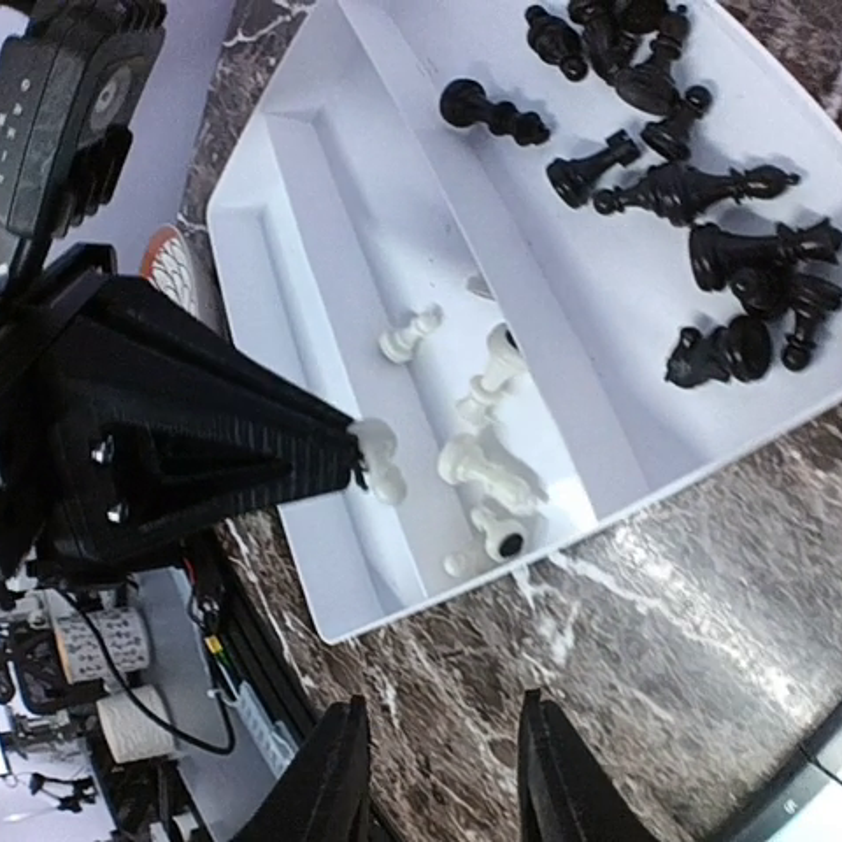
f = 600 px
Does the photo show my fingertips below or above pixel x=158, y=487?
The fingertips appear below pixel x=158, y=487 in the photo.
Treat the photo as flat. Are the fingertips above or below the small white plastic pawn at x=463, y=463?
The fingertips appear below the small white plastic pawn at x=463, y=463 in the photo.
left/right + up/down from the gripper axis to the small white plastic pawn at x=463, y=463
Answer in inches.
The gripper should go 0.3 inches to the right and 1.0 inches down.
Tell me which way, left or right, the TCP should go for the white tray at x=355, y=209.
Left for the white tray at x=355, y=209.
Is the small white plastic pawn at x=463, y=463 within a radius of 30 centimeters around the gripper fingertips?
Yes.
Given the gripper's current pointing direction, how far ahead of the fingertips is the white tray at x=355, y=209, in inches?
That'd be 9.2 inches.
